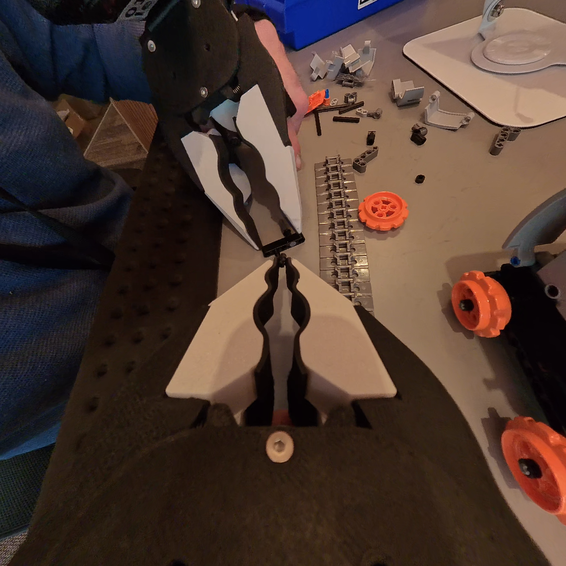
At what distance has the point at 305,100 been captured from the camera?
0.19 m

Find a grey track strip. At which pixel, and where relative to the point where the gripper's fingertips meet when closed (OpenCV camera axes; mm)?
(340, 233), offset (49, -29, 55)

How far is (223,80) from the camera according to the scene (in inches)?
6.10

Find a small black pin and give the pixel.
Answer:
(281, 259)

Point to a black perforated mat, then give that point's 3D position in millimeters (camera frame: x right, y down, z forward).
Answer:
(153, 275), at (-110, -6, 201)

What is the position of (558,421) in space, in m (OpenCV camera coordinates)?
(0.131, 0.066, 0.113)

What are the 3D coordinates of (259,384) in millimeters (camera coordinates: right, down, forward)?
(-7, 30, 72)

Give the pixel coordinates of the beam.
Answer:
[283,242]

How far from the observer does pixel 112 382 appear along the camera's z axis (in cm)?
16.4

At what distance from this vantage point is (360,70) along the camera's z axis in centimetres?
31.0

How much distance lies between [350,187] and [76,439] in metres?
0.29

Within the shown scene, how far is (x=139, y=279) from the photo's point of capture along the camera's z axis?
0.20m

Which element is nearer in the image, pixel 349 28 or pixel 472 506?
pixel 472 506

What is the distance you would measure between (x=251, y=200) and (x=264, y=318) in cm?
18.2

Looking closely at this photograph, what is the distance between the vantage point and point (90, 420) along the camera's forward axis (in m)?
0.15

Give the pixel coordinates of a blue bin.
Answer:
[321, 18]

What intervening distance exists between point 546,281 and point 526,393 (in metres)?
0.07

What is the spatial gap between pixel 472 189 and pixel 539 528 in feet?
0.74

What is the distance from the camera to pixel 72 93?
0.958 ft

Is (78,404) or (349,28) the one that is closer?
(78,404)

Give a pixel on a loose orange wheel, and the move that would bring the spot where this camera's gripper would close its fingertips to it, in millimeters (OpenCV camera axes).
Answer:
(382,210), offset (84, -46, 49)

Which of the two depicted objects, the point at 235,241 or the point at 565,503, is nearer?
the point at 565,503

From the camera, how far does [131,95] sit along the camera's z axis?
11.93 inches
